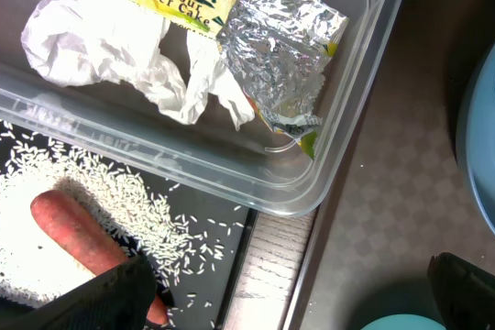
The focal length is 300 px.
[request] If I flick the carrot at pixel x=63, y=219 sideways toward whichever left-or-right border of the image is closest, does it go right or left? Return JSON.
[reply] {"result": "left"}
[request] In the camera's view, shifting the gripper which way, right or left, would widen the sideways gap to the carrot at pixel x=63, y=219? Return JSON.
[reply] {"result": "right"}
